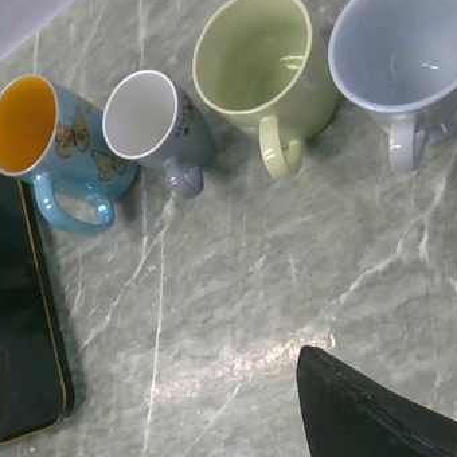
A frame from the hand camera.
(1) Is the mug seen at [410, 39] inside 0.2 meters of the manipulator's finger tips?
[A] Yes
[B] No
Solution: [B] No
